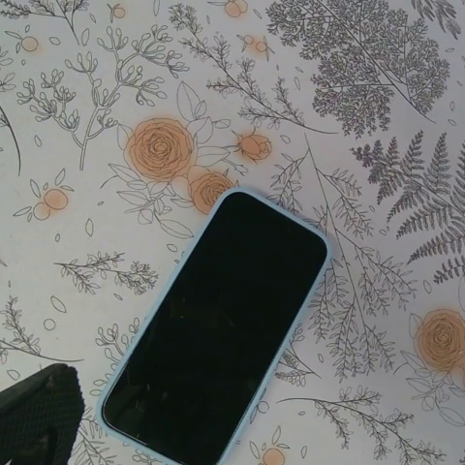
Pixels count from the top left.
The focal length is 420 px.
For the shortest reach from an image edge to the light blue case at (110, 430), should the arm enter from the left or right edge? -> Left.
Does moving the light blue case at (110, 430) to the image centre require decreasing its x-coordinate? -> No.
